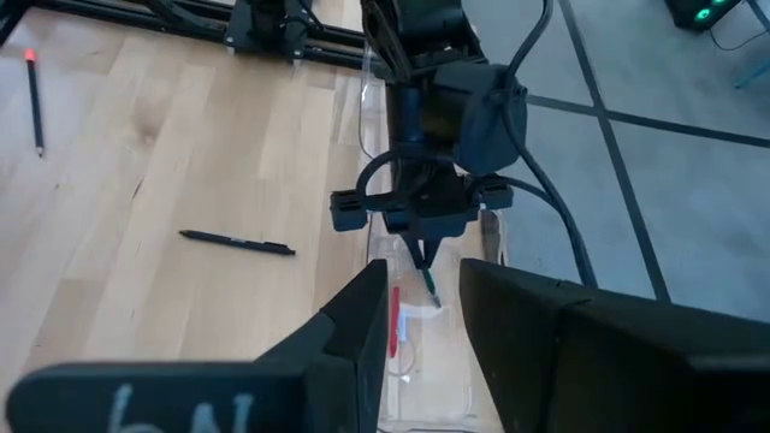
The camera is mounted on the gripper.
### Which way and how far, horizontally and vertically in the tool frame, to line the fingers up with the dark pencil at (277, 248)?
150 millimetres to the left and 165 millimetres down.

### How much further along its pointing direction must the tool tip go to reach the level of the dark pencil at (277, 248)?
364 millimetres.

